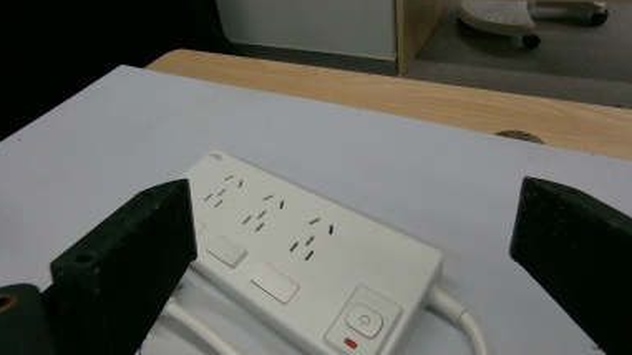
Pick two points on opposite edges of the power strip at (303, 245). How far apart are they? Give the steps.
Actual size ≈ 8.9 cm
Edges: (268, 323), (325, 199)
Size in the image = √((325 − 268)² + (323 − 199)²) = 136 px
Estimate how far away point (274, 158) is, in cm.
33.7
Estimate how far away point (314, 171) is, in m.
0.315
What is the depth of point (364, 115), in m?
0.362
